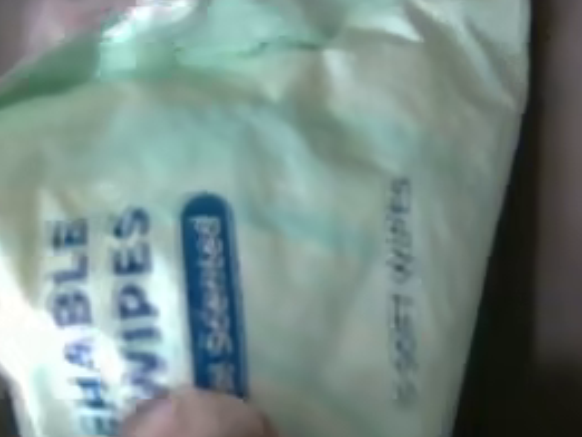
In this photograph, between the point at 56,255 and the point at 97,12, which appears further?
the point at 97,12

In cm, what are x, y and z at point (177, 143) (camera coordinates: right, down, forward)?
(-1.0, -0.7, 6.5)

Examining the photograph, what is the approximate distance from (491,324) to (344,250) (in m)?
0.032

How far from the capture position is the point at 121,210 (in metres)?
0.064

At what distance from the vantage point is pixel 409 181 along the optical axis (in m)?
0.069

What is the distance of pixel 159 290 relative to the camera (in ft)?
0.211

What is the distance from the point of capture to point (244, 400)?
0.214ft

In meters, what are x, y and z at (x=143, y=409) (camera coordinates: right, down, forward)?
(-0.014, 0.017, 0.065)

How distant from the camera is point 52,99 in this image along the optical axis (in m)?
0.069

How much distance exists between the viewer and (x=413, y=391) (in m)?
0.069

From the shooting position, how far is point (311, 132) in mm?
67

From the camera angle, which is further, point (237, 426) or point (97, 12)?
point (97, 12)

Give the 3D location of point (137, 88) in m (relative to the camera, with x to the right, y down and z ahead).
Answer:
(-0.015, -0.012, 0.068)

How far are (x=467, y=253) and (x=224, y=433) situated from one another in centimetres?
2.9

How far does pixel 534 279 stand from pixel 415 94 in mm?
31

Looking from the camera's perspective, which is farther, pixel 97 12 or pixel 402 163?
pixel 97 12

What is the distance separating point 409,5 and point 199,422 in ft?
0.147

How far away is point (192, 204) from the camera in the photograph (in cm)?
6.4

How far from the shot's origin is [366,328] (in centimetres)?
6.8

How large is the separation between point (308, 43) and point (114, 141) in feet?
0.070
